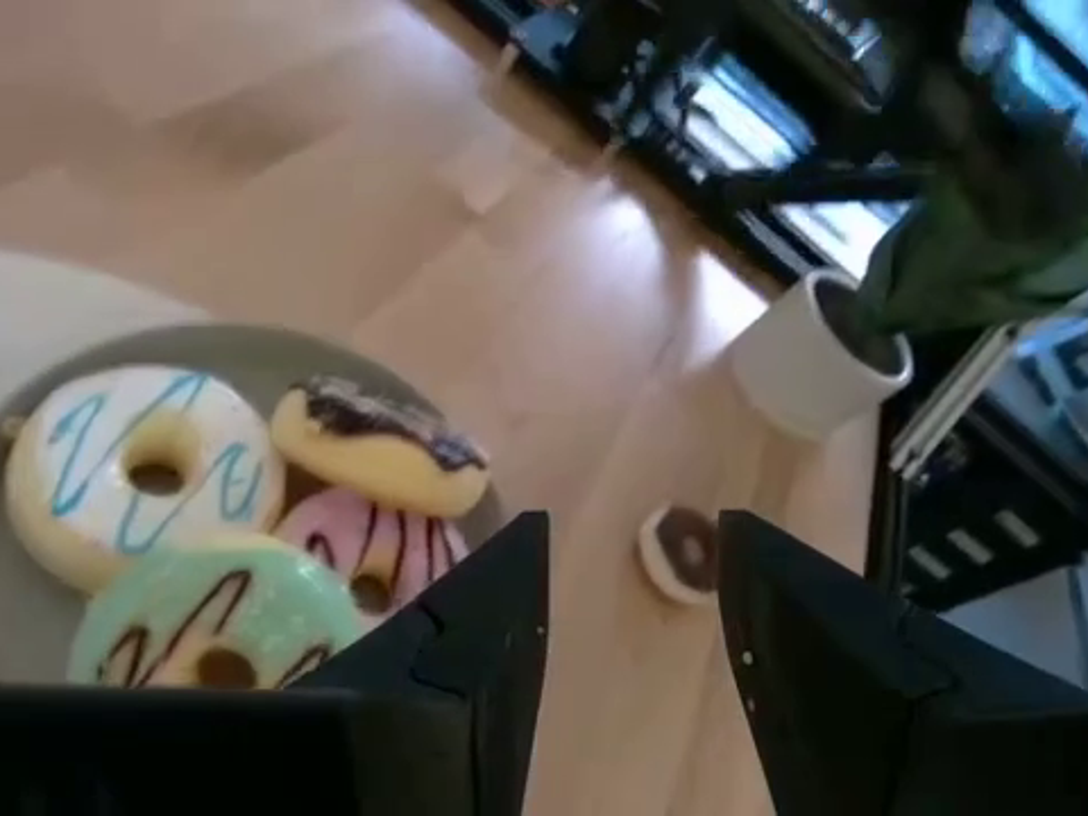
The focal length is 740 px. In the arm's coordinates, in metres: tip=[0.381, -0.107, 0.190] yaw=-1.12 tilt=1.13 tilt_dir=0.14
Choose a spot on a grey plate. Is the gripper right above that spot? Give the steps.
Grey plate: at (1, 610)
Going straight down, the gripper lands at: (250, 787)
Error right in the image: about -0.085 m
Error up in the image: about 0.036 m
Image right, in the arm's axes = (cos(yaw), sin(yaw)) = (cos(-1.12), sin(-1.12)) = (0.436, -0.900)
Image up, in the arm's axes = (-sin(yaw), cos(yaw)) = (0.900, 0.436)
Move = error right * image right + error up * image up = -0.085 * (0.436, -0.900) + 0.036 * (0.900, 0.436) = (-0.005, 0.092) m
Goal = tip + move = (0.381, -0.107) + (-0.005, 0.092) = (0.376, -0.015) m
Length of the move = sqrt((-0.005)^2 + 0.092^2) = 0.092 m
Lined up (within 0.02 m)? 0.092 >= 0.02, so no
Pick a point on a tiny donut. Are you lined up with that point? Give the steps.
Tiny donut: at (227, 613)
Going straight down, the gripper lands at: (250, 787)
Error right in the image: about -0.030 m
Error up in the image: about 0.030 m
Image right, in the arm's axes = (cos(yaw), sin(yaw)) = (cos(-1.12), sin(-1.12)) = (0.436, -0.900)
Image up, in the arm's axes = (-sin(yaw), cos(yaw)) = (0.900, 0.436)
Move = error right * image right + error up * image up = -0.030 * (0.436, -0.900) + 0.030 * (0.900, 0.436) = (0.014, 0.040) m
Goal = tip + move = (0.381, -0.107) + (0.014, 0.040) = (0.395, -0.067) m
Length of the move = sqrt(0.014^2 + 0.040^2) = 0.042 m
Lined up (within 0.02 m)? 0.042 >= 0.02, so no
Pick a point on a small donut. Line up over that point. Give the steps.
Small donut: at (146, 468)
Going straight down, the gripper lands at: (250, 787)
Error right in the image: about -0.063 m
Error up in the image: about 0.088 m
Image right, in the arm's axes = (cos(yaw), sin(yaw)) = (cos(-1.12), sin(-1.12)) = (0.436, -0.900)
Image up, in the arm's axes = (-sin(yaw), cos(yaw)) = (0.900, 0.436)
Move = error right * image right + error up * image up = -0.063 * (0.436, -0.900) + 0.088 * (0.900, 0.436) = (0.052, 0.095) m
Goal = tip + move = (0.381, -0.107) + (0.052, 0.095) = (0.433, -0.012) m
Length of the move = sqrt(0.052^2 + 0.095^2) = 0.108 m
Lined up to begin with (within 0.02 m)? 0.108 >= 0.02, so no
